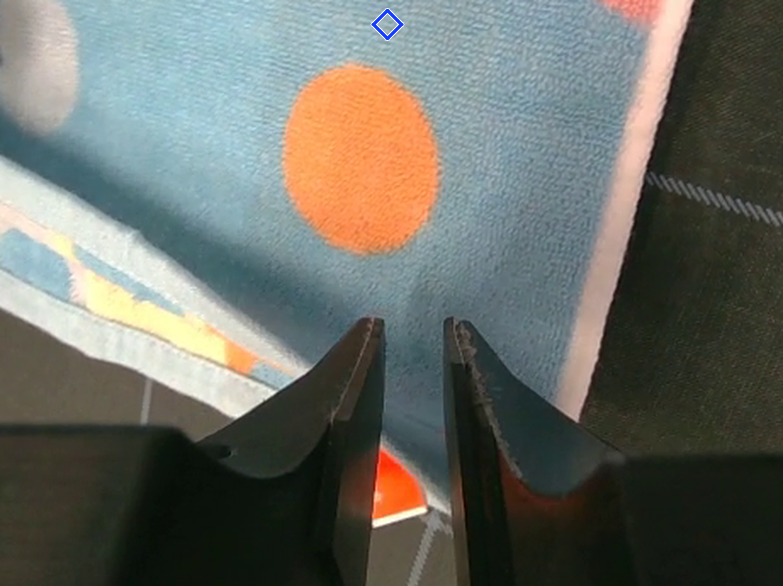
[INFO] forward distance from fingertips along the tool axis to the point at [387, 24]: 6cm
